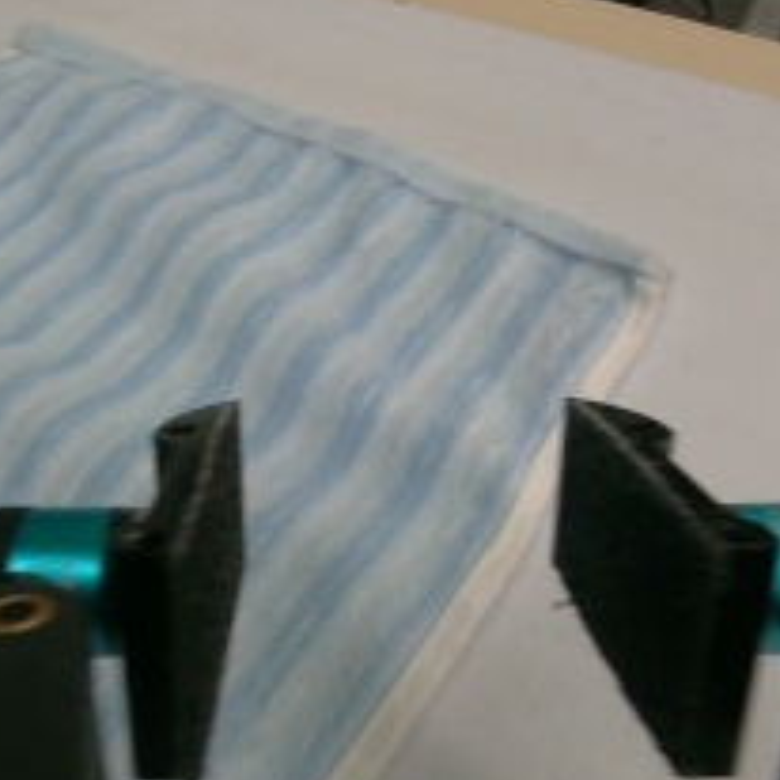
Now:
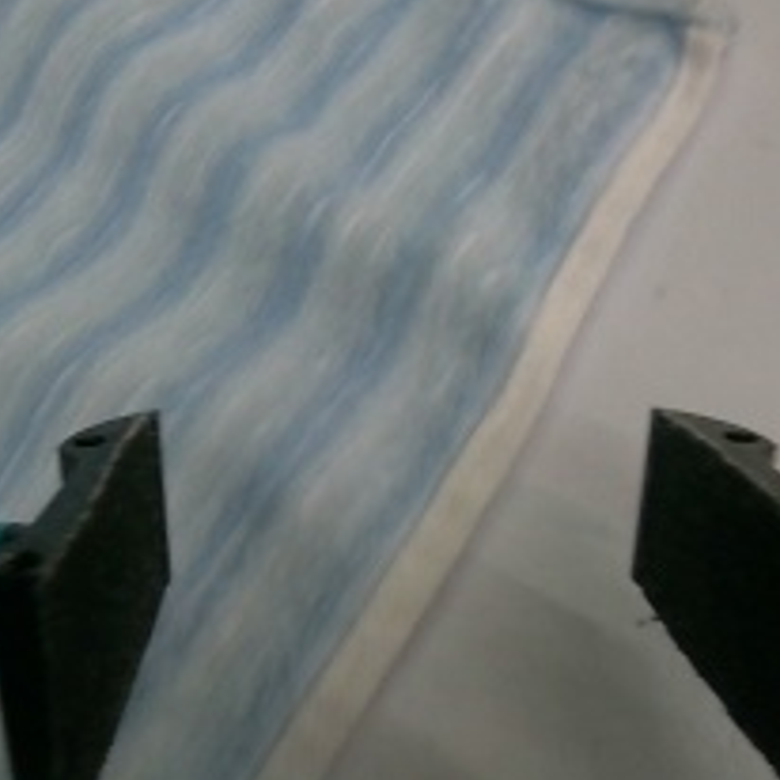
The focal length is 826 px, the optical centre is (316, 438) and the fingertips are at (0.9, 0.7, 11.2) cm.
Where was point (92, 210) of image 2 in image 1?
[199, 379]
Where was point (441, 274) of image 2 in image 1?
[457, 447]
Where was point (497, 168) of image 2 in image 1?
[498, 371]
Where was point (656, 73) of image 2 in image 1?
[614, 308]
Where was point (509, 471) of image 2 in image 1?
[500, 593]
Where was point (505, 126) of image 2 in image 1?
[504, 340]
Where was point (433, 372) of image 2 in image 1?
[450, 516]
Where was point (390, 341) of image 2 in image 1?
[419, 492]
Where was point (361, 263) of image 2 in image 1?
[400, 434]
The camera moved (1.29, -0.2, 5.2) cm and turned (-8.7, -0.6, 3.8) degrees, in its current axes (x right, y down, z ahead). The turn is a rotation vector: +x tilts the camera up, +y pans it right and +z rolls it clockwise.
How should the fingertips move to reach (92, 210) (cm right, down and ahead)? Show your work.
Match in image 1: (199, 379)
Lens distortion: small
With the camera's turn undone = (199, 379) rotated by (8.7, 0.6, -3.8) degrees = (197, 259)
Parallax in x = 197 - 92 = 105 px
Pixels from centre = 197 - 316 = -119 px
Depth = (focal length · move right - pixels from centre · move ahead) / parallax = (826 · 1.29 - (-119) · 5.2) / 105 = (1065.54 - (-618.8)) / 105 = 1684.34 / 105 = 16.0 cm
Right of the camera = (x - centre x) · depth / focal length = (92 - 316) · 16.0 / 826 = -4.3 cm
Down from the camera = (y - centre y) · depth / focal length = (210 - 438) · 16.0 / 826 = -4.4 cm
From the fingertips = (right, down, depth) - fingertips = (-4.3, -4.4, 16.0) - (0.9, 0.7, 11.2) = (-5.2, -5.1, 4.8) cm
Between the fingers? no
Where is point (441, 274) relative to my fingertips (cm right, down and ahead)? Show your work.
Match in image 1: (457, 447)
Lens distortion: small
With the camera's turn undone = (457, 447) rotated by (8.7, 0.6, -3.8) degrees = (464, 311)
Parallax in y = 311 - 274 = 37 px
Pixels from centre = 311 - 438 = -127 px
Depth = (focal length · move down - pixels from centre · move ahead) / parallax = (826 · (-0.2) - (-127) · 5.2) / 37 = (-165.2 - (-660.4)) / 37 = 495.2 / 37 = 13.4 cm
Right of the camera = (x - centre x) · depth / focal length = (441 - 316) · 13.4 / 826 = 2.0 cm
Down from the camera = (y - centre y) · depth / focal length = (274 - 438) · 13.4 / 826 = -2.7 cm
From the fingertips = (right, down, depth) - fingertips = (2.0, -2.7, 13.4) - (0.9, 0.7, 11.2) = (1.1, -3.4, 2.2) cm
Between the fingers? no
